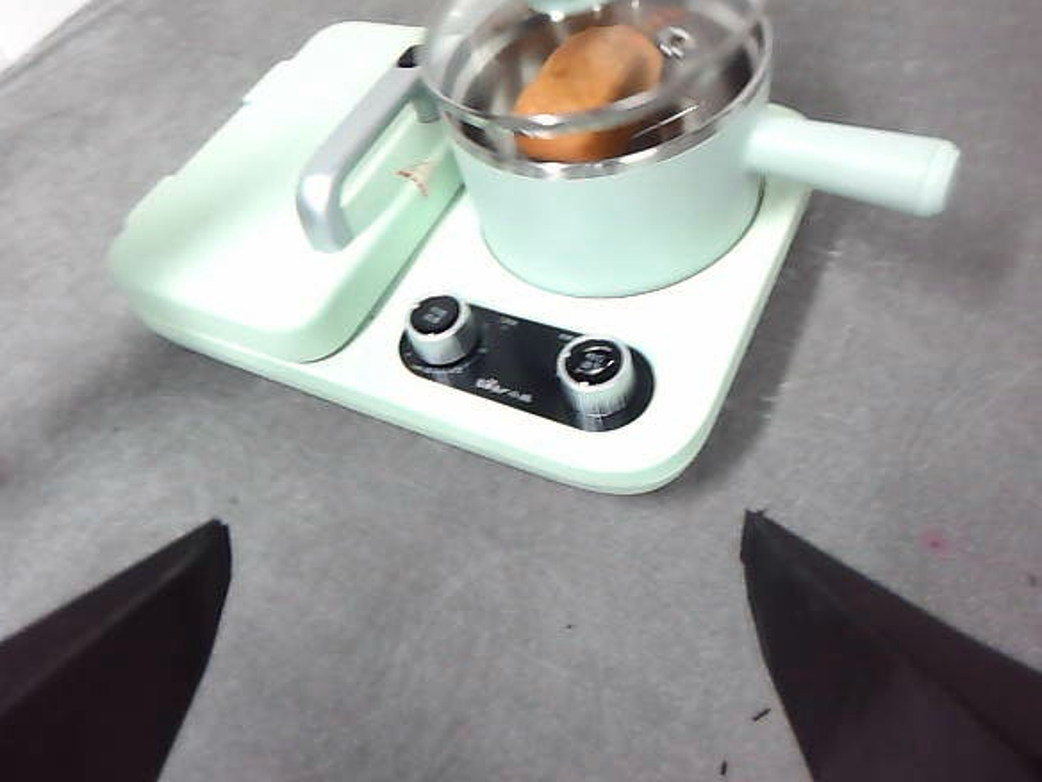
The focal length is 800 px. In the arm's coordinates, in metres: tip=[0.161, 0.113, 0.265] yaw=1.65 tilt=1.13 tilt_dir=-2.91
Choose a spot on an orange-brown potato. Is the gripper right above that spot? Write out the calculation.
Orange-brown potato: pixel (589, 83)
Going straight down, the gripper lands: below the image
Gap right in the image ≈ 0.020 m
Gap up in the image ≈ 0.283 m
Image right, in the arm's axes = (cos(yaw), sin(yaw)) = (cos(1.65), sin(1.65)) = (-0.079, 0.997)
Image up, in the arm's axes = (-sin(yaw), cos(yaw)) = (-0.997, -0.079)
Move = gap right × image right + gap up × image up = 0.020 × (-0.079, 0.997) + 0.283 × (-0.997, -0.079) = (-0.284, -0.002) m
Target = tip + move = (0.161, 0.113) + (-0.284, -0.002) = (-0.123, 0.111) m
Distance to move = √((-0.284)² + (-0.002)²) = 0.284 m
Lined up (within 0.02 m)? 0.284 ≥ 0.02, so no
